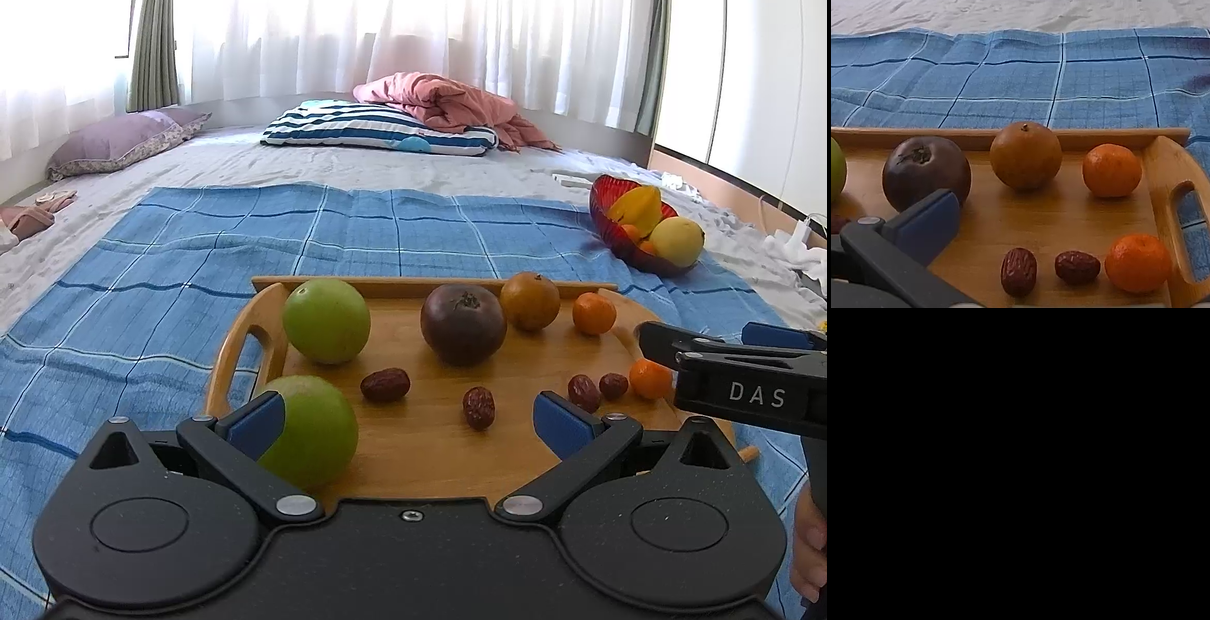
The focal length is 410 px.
1. From this vantage point, how far off is the point at (845, 59)? A rough figure will do. Use a full sentence.
The depth of the point at (845, 59) is 599 millimeters.
2. From this vantage point, how far off is the point at (978, 217)? A rough figure will do. Use a full sentence.
The depth of the point at (978, 217) is 297 millimeters.
3. From this vantage point, how far off is the point at (906, 12)? A rough figure will do. Use a full sentence.
The depth of the point at (906, 12) is 895 millimeters.
4. From this vantage point, how far off is the point at (873, 253)? A rough figure will do. Use a full sentence.
The depth of the point at (873, 253) is 81 millimeters.
5. From this vantage point, how far off is the point at (1158, 179)? A rough figure will do. Use a full sentence.
The depth of the point at (1158, 179) is 301 millimeters.
